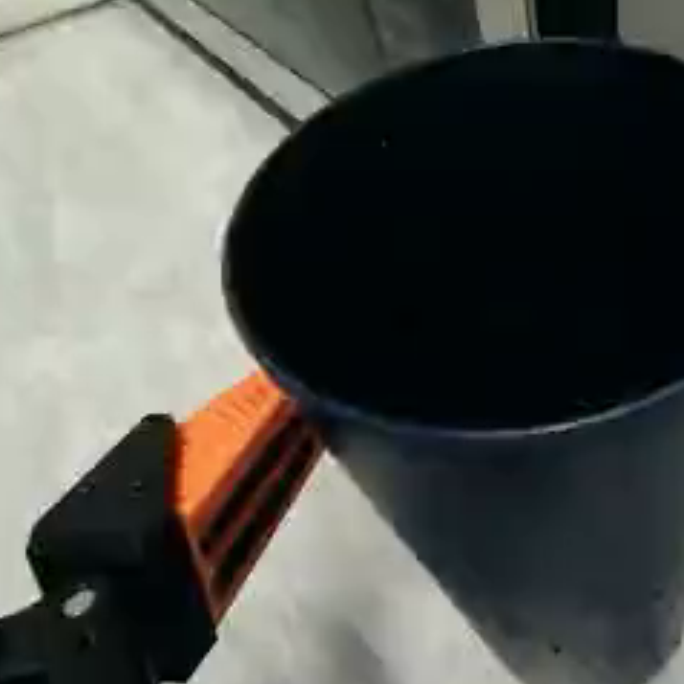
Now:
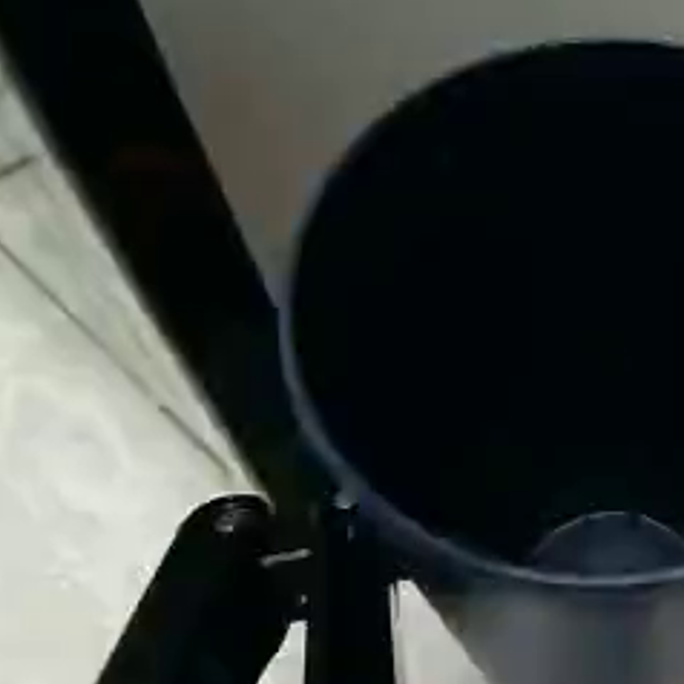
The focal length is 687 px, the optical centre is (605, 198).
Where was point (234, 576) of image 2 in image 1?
on the gripper
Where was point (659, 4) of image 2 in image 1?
out of view
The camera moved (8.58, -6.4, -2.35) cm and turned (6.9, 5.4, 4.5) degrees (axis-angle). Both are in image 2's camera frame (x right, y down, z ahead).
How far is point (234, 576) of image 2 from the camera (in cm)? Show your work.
Same point in image 1: it moves with the camera, so can't triangulate
Depth by eye ~ 11.0 cm
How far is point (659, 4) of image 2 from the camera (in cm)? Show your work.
Same point in image 1: out of view, so can't triangulate
Depth by eye ~ 34.2 cm
